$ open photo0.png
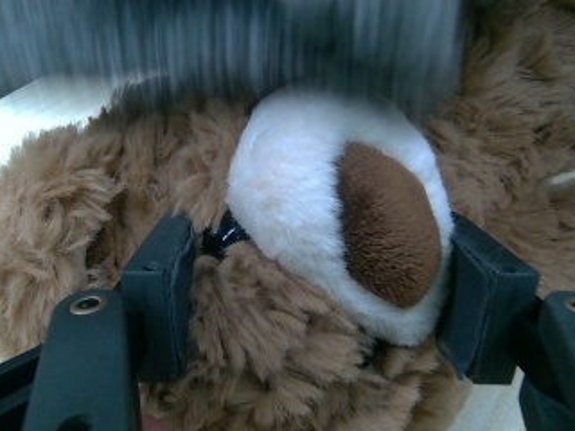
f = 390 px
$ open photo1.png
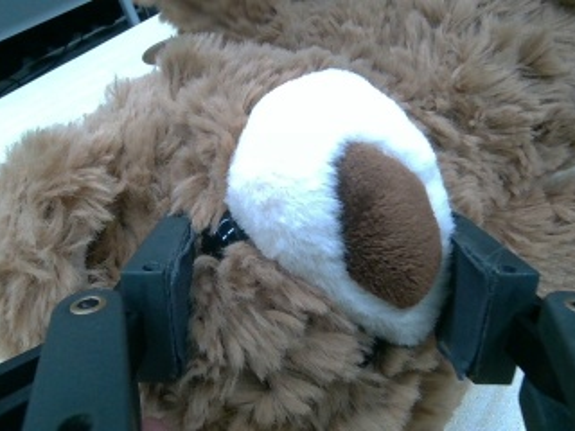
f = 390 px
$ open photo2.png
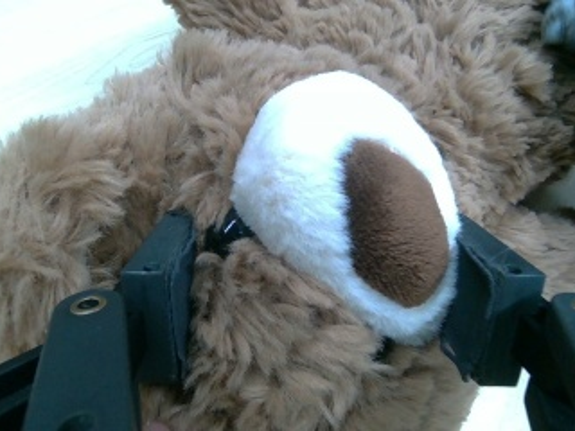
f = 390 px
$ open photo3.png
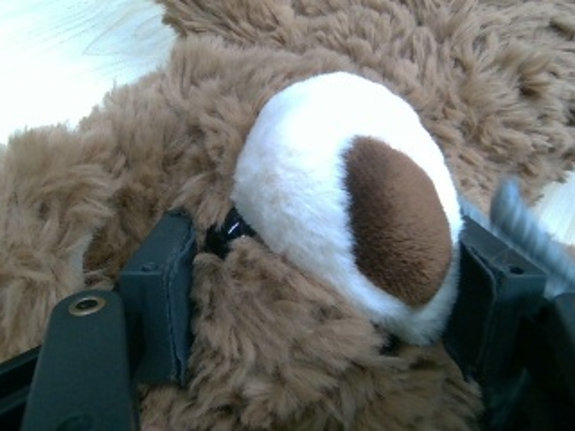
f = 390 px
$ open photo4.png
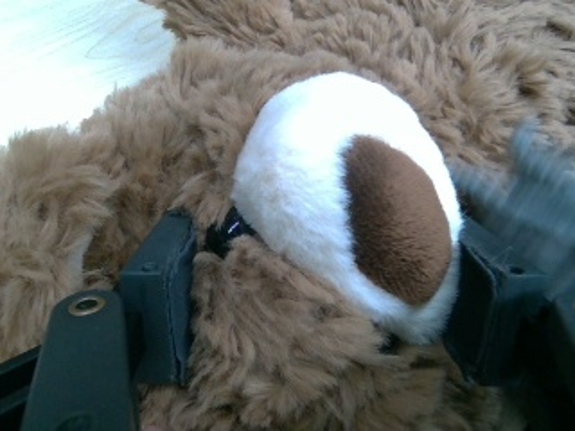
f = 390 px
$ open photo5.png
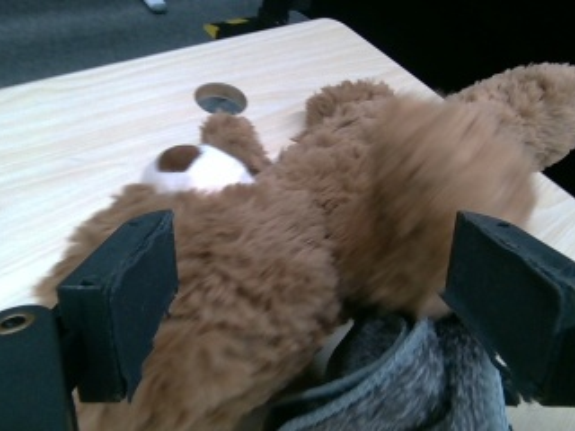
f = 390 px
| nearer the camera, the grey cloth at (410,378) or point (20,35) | The grey cloth at (410,378). |
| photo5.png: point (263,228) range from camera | 156 mm. |
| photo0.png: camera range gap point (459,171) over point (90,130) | 31 mm. |
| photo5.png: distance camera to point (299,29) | 487 mm. |
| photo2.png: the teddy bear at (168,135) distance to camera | 94 mm. |
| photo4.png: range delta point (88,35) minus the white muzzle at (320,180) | 110 mm. |
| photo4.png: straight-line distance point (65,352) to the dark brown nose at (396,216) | 65 mm. |
